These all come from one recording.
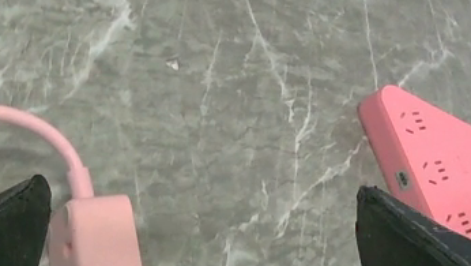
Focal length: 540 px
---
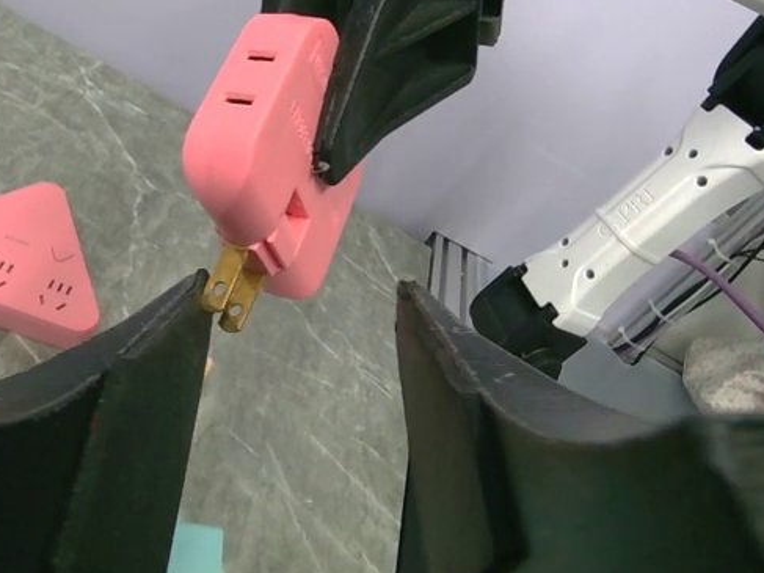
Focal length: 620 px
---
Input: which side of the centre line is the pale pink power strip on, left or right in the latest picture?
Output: left
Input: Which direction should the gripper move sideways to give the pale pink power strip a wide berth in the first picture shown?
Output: left
